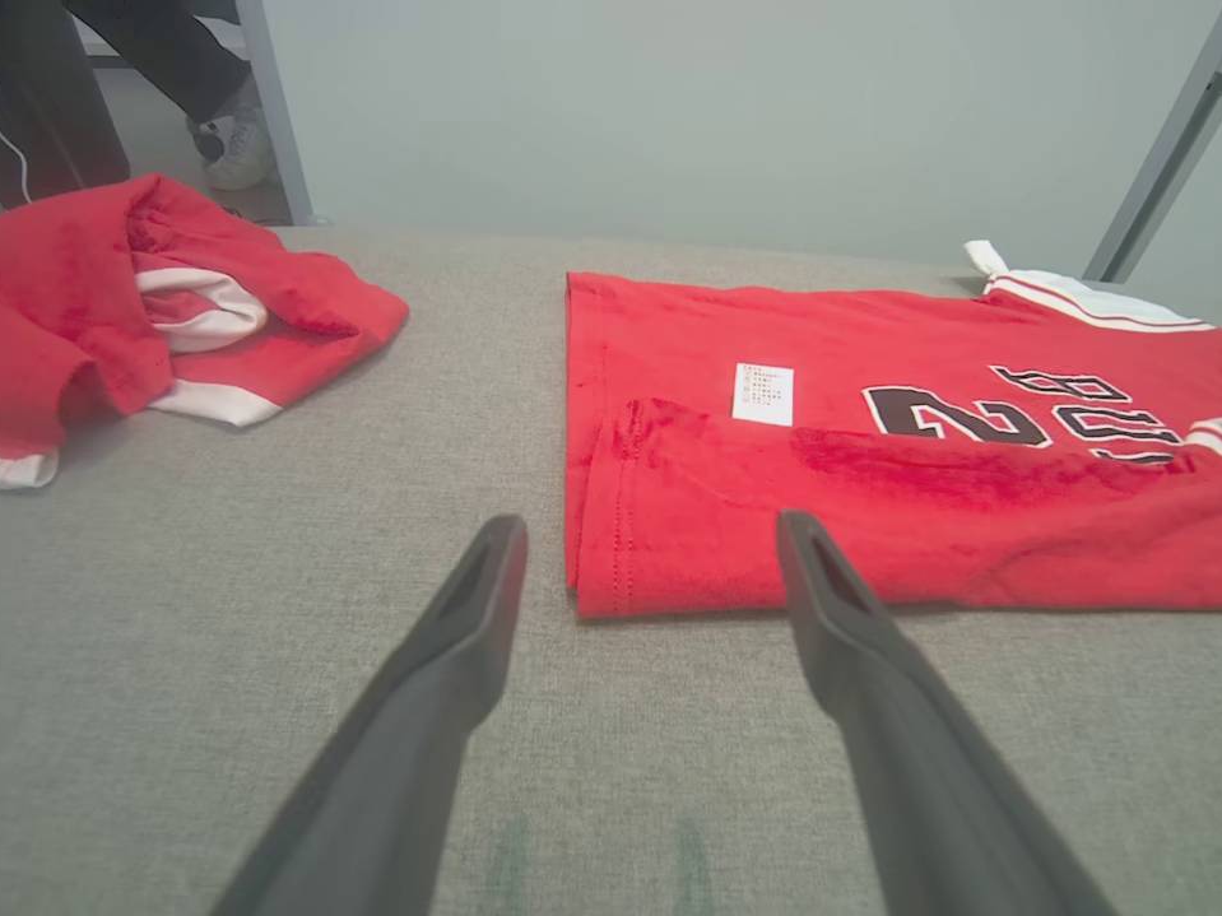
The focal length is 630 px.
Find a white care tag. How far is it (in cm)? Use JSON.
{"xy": [762, 389], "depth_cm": 29.3}
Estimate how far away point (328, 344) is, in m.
0.285
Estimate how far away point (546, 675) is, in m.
0.197
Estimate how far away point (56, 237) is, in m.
0.245
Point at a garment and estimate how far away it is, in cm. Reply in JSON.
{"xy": [117, 302], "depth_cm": 25.9}
